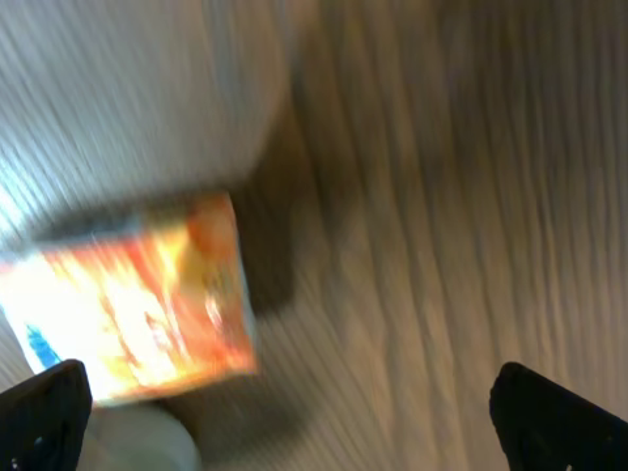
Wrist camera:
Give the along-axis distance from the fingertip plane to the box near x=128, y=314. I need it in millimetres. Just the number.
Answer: 32
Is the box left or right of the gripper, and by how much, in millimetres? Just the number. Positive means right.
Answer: -47
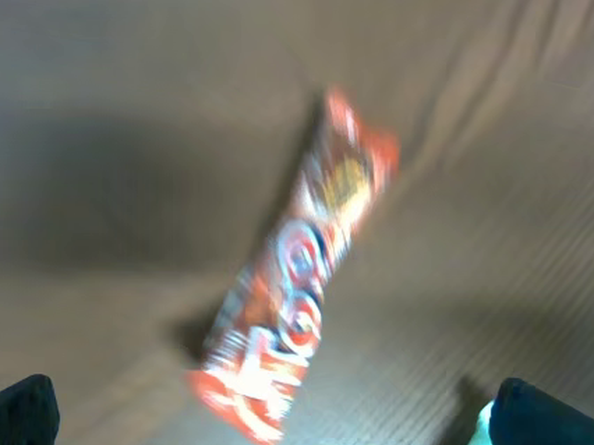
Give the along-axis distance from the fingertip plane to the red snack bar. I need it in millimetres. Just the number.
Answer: 133
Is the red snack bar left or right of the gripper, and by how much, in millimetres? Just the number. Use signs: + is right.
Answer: 13
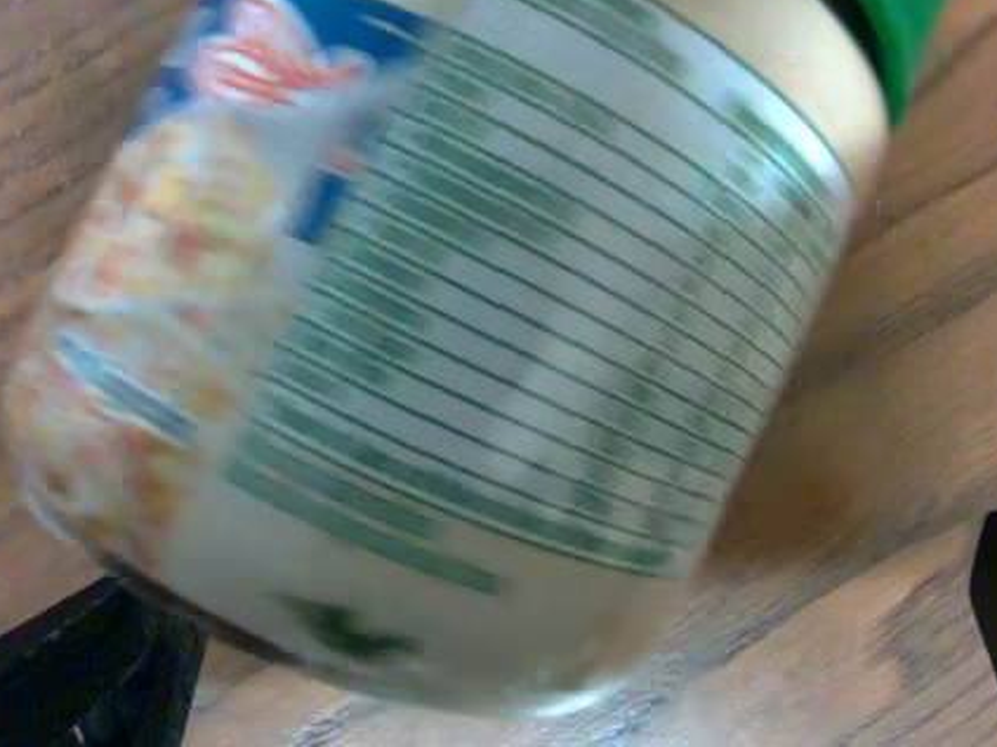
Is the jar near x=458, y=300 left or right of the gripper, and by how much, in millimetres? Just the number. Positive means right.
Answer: -8
